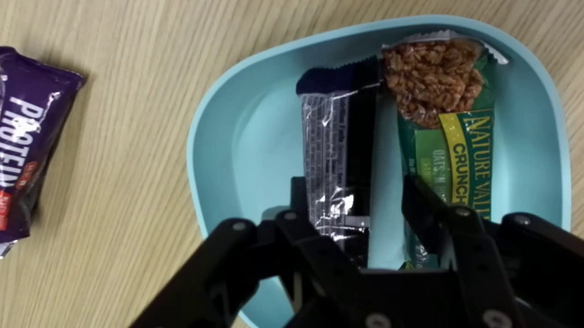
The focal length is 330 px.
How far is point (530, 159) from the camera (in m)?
0.167
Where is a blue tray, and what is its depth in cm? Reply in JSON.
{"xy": [264, 136], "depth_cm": 20.3}
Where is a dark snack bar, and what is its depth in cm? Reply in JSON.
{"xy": [339, 155], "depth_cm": 17.2}
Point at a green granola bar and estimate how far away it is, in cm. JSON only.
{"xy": [449, 155], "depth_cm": 16.1}
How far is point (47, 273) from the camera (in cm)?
26.7
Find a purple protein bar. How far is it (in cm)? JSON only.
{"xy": [31, 136], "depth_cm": 20.5}
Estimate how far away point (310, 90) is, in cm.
17.2
